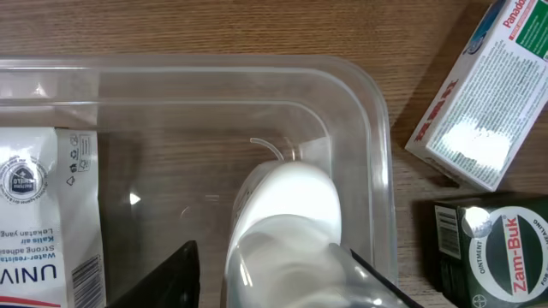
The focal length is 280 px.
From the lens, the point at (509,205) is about 166mm away.
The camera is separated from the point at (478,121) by 164mm.
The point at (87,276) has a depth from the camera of 142mm.
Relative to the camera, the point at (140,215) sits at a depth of 173mm.
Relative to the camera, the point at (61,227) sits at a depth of 127mm.
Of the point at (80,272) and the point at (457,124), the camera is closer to the point at (80,272).
